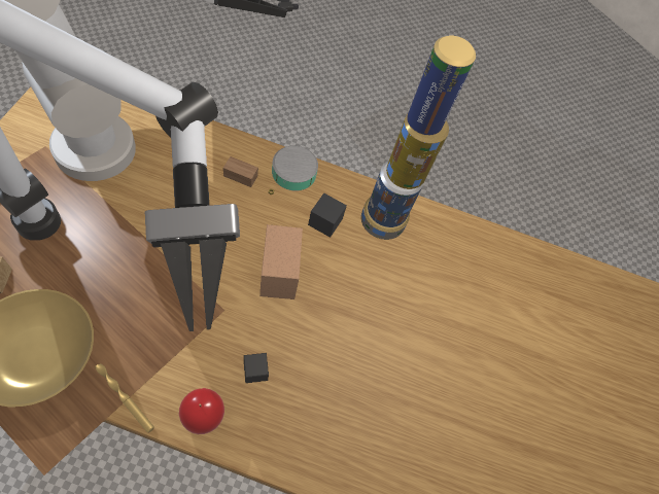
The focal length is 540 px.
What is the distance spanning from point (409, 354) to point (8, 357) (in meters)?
0.608

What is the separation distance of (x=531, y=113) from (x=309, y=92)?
1050mm

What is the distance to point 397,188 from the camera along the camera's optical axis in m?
0.866

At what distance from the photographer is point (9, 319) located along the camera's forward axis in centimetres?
81.1

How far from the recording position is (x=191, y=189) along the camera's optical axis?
2.081 feet

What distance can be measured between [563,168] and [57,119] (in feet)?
7.072

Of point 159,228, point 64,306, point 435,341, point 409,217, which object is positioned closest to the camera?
point 159,228

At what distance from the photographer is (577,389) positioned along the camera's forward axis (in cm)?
89.8

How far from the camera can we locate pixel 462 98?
8.285 ft

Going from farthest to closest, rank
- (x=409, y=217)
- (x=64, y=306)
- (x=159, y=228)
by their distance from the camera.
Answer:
(x=409, y=217)
(x=64, y=306)
(x=159, y=228)

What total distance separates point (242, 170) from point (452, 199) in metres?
1.412

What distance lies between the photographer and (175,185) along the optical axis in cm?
64.2

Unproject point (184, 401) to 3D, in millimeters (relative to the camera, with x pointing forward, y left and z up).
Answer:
(754, 202, -216)

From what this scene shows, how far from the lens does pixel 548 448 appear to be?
0.844m

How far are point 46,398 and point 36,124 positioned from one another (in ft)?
1.738

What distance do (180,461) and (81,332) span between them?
94.8cm

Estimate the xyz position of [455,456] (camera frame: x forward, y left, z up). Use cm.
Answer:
(81.8, -19.1, -31.7)

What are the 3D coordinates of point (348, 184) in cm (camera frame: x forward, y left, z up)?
(103.6, -3.6, 11.9)

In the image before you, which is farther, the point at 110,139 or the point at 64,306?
the point at 110,139

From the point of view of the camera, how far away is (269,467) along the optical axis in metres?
0.774

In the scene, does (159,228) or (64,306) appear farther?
(64,306)

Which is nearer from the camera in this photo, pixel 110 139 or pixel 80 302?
pixel 80 302

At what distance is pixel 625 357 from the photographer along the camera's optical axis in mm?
940
